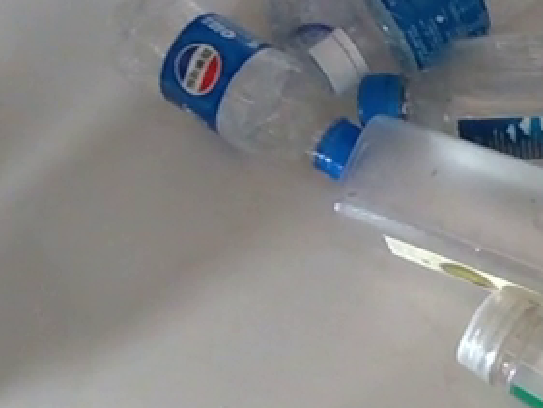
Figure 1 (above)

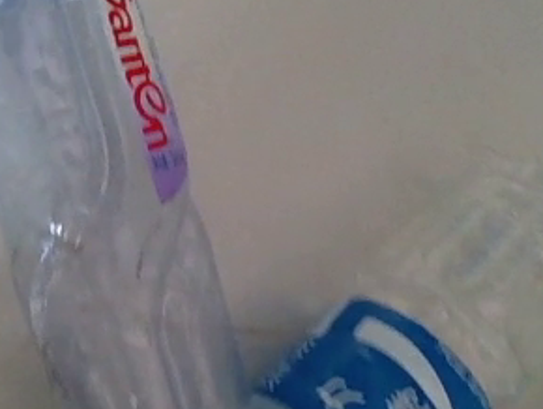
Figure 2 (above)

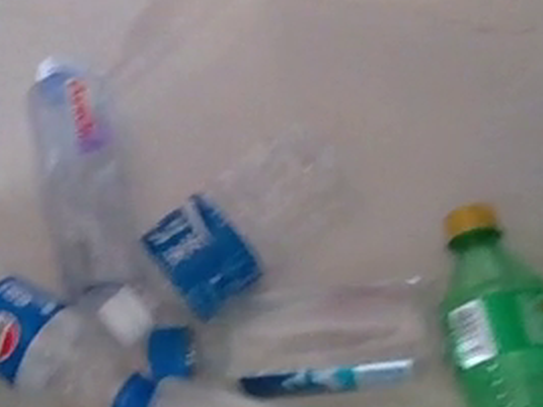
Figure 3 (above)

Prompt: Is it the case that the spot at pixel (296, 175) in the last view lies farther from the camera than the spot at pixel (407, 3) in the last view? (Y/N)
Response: N

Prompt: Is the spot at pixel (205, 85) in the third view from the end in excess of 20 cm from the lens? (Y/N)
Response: Y

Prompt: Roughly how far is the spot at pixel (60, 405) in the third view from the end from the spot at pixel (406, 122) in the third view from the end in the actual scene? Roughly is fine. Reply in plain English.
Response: Roughly 24 cm.

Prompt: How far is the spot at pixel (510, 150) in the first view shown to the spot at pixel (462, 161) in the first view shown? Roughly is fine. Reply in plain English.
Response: 4 cm or so.

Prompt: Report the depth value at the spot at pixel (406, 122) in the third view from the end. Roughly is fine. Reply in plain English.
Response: Somewhere near 36 cm.

